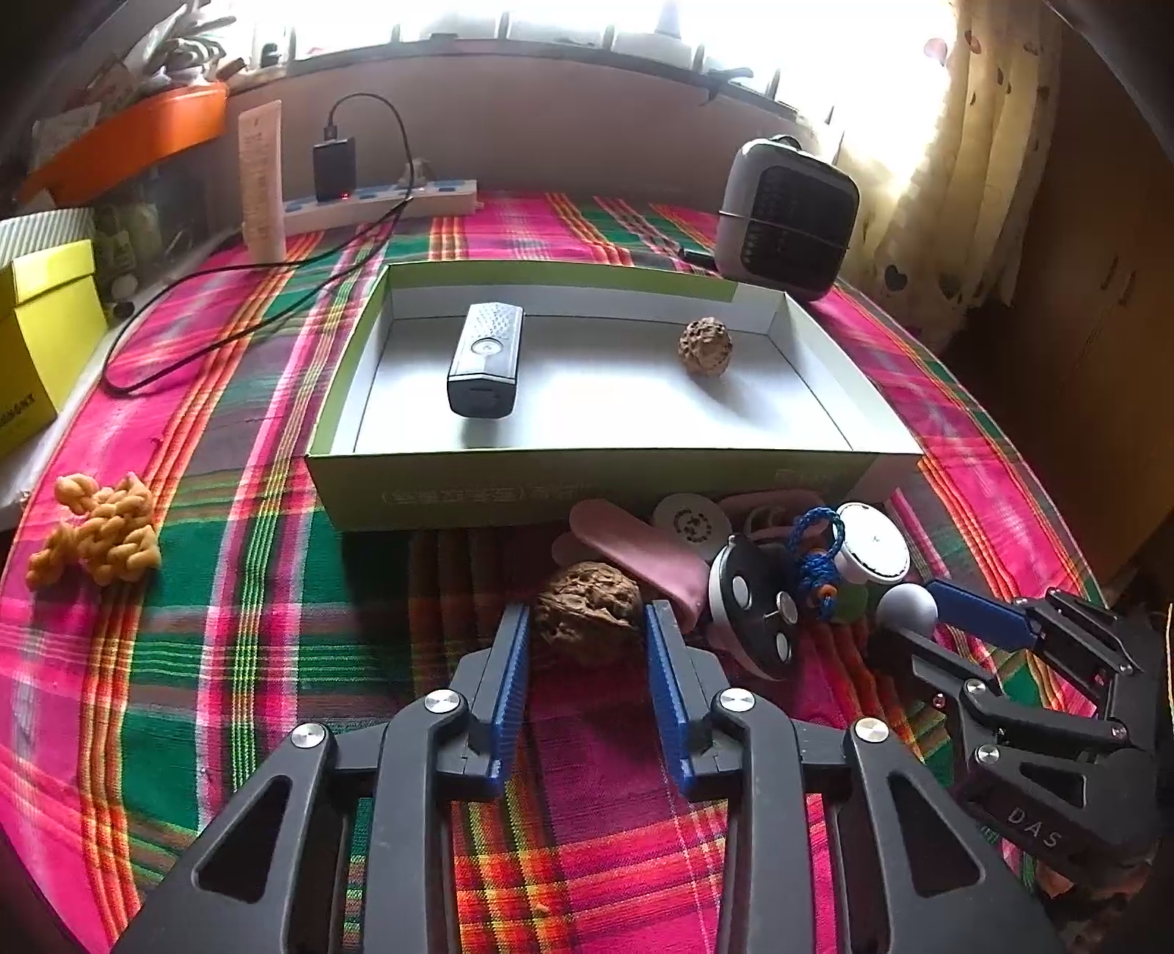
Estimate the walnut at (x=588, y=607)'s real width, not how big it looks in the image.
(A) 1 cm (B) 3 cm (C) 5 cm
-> B
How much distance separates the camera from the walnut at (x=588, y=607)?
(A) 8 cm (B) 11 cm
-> B
